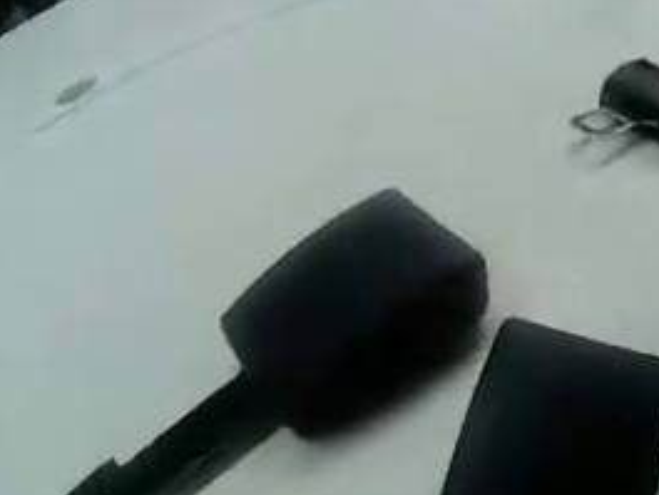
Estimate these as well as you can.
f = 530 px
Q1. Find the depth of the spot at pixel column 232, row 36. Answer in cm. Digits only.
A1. 42.9

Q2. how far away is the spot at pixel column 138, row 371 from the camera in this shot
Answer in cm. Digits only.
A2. 18.6

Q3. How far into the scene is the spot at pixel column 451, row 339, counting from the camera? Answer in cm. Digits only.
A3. 16.9

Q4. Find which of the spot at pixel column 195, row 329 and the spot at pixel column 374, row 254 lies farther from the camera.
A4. spot at pixel column 195, row 329

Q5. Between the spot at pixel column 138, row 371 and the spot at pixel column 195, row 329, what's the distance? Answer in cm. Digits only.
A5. 2.8

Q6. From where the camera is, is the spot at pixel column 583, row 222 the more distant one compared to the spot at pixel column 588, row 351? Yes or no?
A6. yes

